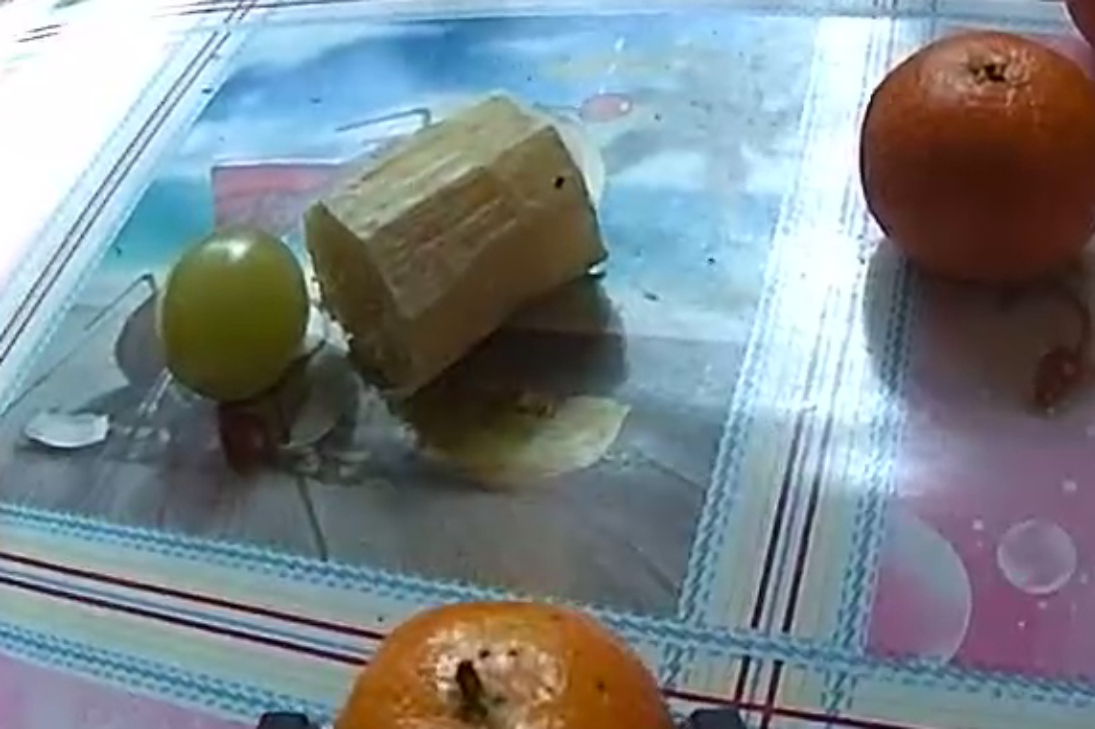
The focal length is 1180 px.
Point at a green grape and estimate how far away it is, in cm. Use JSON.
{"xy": [232, 294], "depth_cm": 16.9}
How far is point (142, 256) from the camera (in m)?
0.21
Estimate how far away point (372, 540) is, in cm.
15.8
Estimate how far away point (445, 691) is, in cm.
10.6
